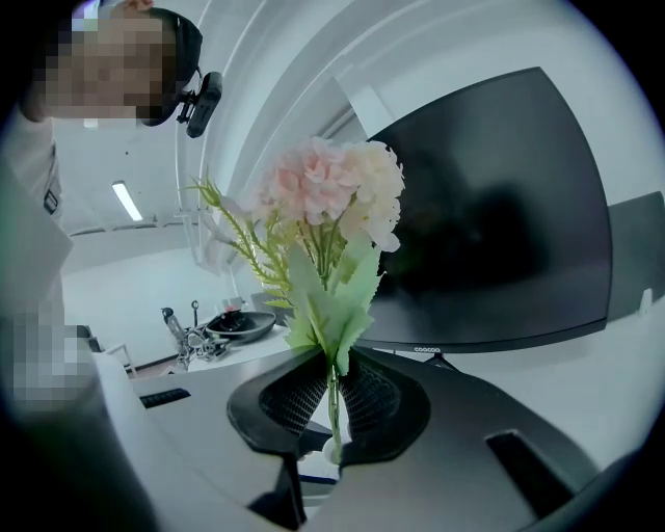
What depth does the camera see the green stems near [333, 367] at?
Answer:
~9.4 centimeters
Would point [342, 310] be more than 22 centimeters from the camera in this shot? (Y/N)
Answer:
N
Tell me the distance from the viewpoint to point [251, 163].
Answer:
~98.9 centimeters
